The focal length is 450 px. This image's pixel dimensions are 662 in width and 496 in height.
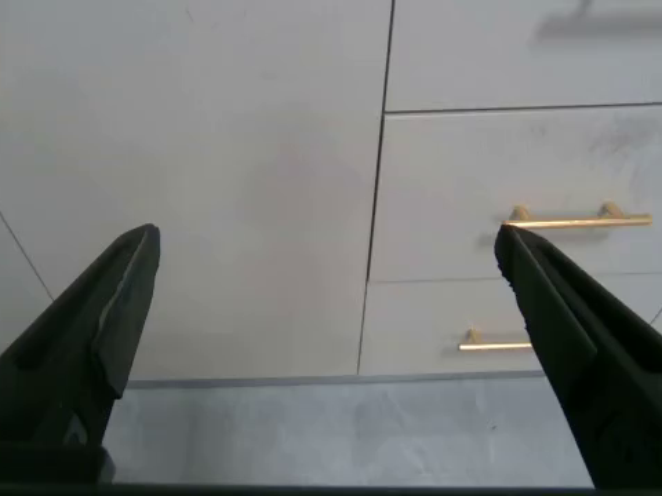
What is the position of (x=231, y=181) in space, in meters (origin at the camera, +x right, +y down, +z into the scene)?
(-0.113, -0.075, 0.496)

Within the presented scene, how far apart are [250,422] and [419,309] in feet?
1.095

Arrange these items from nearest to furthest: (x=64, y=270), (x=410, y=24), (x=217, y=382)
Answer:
1. (x=410, y=24)
2. (x=64, y=270)
3. (x=217, y=382)

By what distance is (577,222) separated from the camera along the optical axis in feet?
1.783

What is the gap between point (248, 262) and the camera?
0.589 m

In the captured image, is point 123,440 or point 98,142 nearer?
point 98,142

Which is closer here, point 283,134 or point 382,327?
point 283,134

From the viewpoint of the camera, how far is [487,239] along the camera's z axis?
597 millimetres

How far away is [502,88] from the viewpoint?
1.451 ft

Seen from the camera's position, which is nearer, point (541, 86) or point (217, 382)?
point (541, 86)

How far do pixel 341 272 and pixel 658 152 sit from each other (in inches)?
15.24

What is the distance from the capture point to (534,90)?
44.8 cm

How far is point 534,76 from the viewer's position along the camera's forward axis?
0.437 meters

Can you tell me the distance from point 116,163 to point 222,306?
268 millimetres

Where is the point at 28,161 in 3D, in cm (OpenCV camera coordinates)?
(-31.6, -9.0, 44.3)

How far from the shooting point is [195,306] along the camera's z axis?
2.108 ft

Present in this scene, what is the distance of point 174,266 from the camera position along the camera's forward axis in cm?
57.7

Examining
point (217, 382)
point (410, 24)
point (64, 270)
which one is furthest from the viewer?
point (217, 382)

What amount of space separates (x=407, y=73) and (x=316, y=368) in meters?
0.539

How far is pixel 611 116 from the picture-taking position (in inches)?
18.70

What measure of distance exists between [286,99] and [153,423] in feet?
1.922

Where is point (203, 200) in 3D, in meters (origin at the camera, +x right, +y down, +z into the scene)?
(-0.148, -0.055, 0.509)

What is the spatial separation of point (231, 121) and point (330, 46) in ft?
0.397
